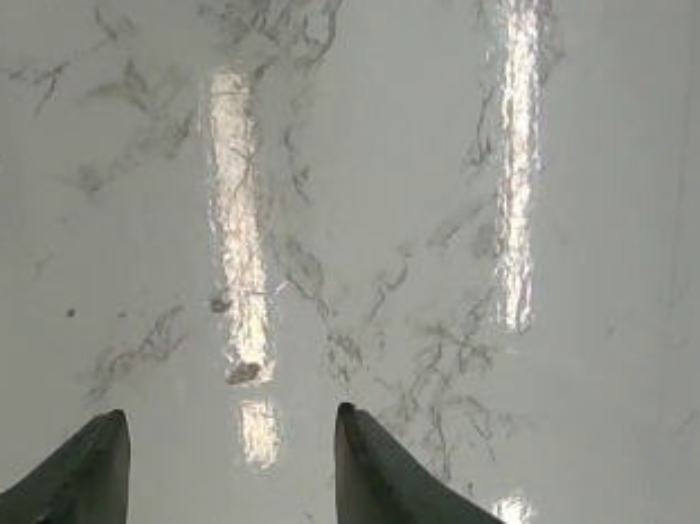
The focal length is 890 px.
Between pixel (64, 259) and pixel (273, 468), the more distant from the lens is pixel (273, 468).
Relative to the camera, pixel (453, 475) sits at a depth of thirty-three centimetres.
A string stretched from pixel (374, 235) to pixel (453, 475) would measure ten centimetres.
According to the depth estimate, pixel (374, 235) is twenty-nine centimetres from the camera.
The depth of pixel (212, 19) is twenty-five centimetres.
